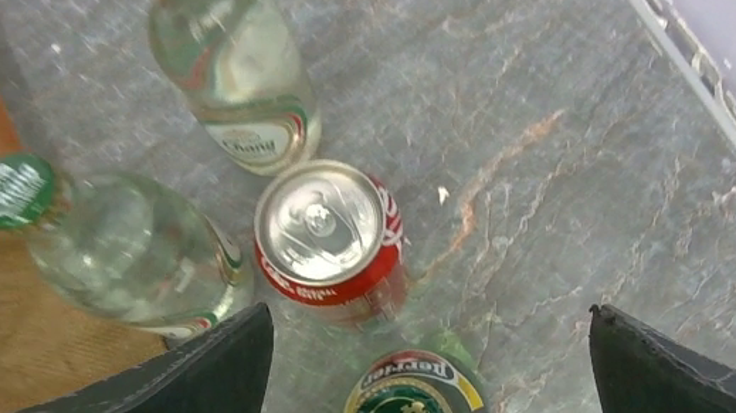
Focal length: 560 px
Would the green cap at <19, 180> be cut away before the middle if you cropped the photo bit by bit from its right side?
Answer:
No
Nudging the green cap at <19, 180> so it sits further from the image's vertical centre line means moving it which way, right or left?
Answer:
Left
